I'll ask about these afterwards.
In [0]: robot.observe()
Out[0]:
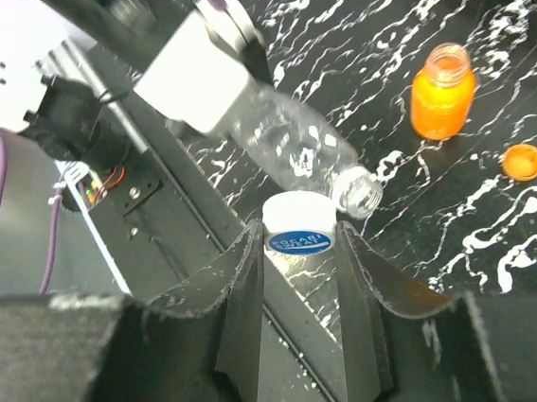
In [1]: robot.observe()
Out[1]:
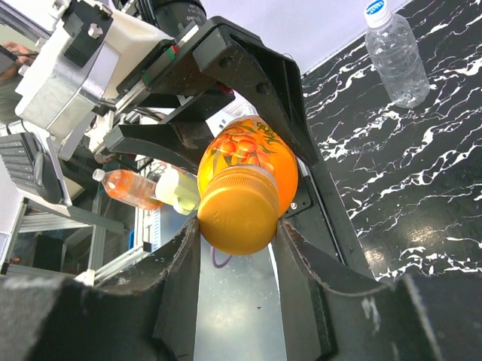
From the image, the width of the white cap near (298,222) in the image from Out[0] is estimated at 0.027m.
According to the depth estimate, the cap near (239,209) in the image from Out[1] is 0.133m from the camera.
